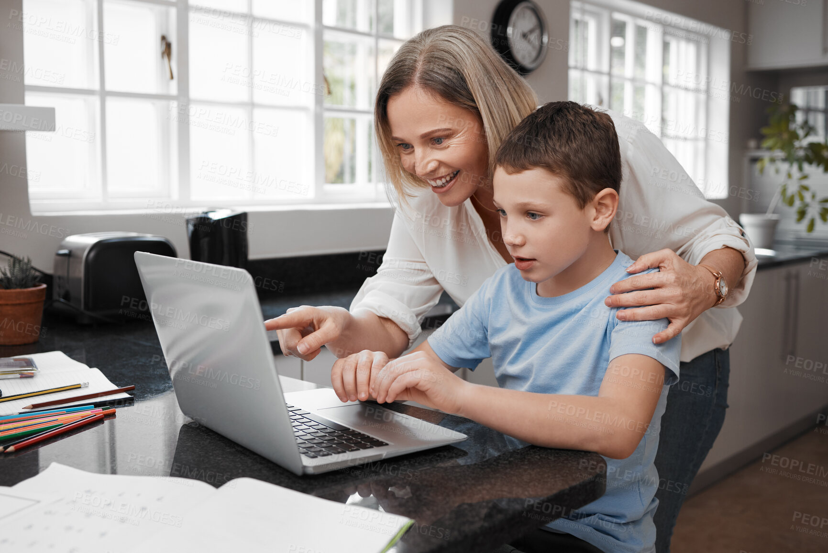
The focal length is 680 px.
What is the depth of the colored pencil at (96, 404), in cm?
99.6
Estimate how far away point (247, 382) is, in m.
0.76
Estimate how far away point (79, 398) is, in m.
0.98
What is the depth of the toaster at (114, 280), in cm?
164.6
